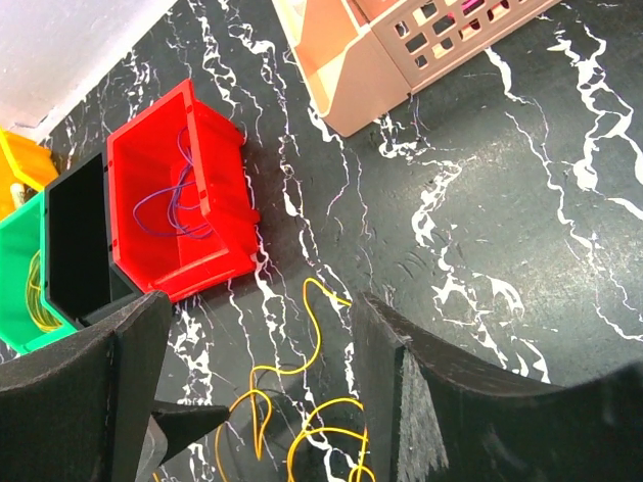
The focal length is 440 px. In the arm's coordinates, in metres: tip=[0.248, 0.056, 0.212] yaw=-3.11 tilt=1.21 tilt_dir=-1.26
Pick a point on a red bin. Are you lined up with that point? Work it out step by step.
Red bin: pixel (185, 245)
Spot straight below the gripper: (438, 331)
Offset right in the picture ≈ -0.252 m
Offset up in the picture ≈ 0.102 m
Picture right, in the arm's axes = (cos(yaw), sin(yaw)) = (cos(-3.11), sin(-3.11)) = (-1.000, -0.032)
Picture up, in the arm's axes = (-sin(yaw), cos(yaw)) = (0.032, -1.000)
Move = offset right × picture right + offset up × picture up = -0.252 × (-1.000, -0.032) + 0.102 × (0.032, -1.000) = (0.255, -0.094) m
Target = tip + move = (0.248, 0.056) + (0.255, -0.094) = (0.503, -0.038) m
Length of the move = √(0.255² + (-0.094)²) = 0.272 m
Lined up (within 0.02 m)? 0.272 ≥ 0.02, so no
